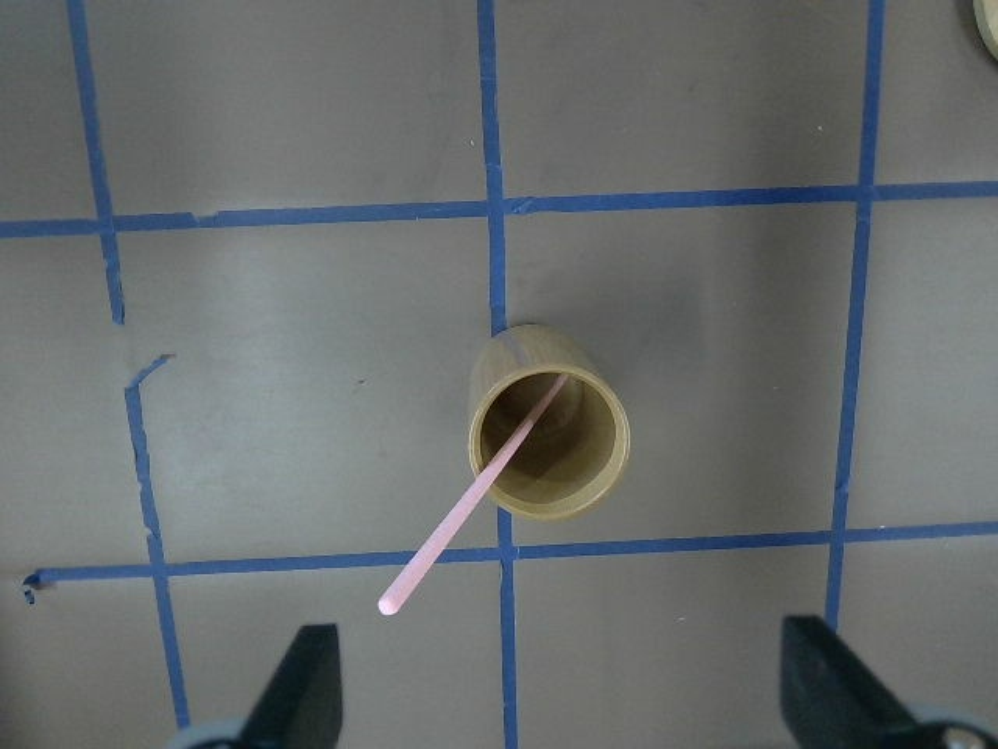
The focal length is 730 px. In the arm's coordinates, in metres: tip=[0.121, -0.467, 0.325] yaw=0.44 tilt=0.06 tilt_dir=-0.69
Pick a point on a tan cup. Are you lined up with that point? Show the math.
Tan cup: at (549, 445)
Spot straight below the gripper: (508, 382)
Gap right in the picture ~ 0.024 m
Gap up in the picture ~ -0.038 m
Picture right, in the arm's axes = (cos(yaw), sin(yaw)) = (cos(0.44), sin(0.44)) = (0.905, 0.426)
Picture up, in the arm's axes = (-sin(yaw), cos(yaw)) = (-0.426, 0.905)
Move = gap right * picture right + gap up * picture up = 0.024 * (0.905, 0.426) + (-0.038) * (-0.426, 0.905) = (0.038, -0.024) m
New position = tip + move = (0.121, -0.467) + (0.038, -0.024) = (0.159, -0.491) m
Distance to move = sqrt(0.038**2 + (-0.024)**2) = 0.045 m
Lined up (within 0.02 m)? 0.045 >= 0.02, so no
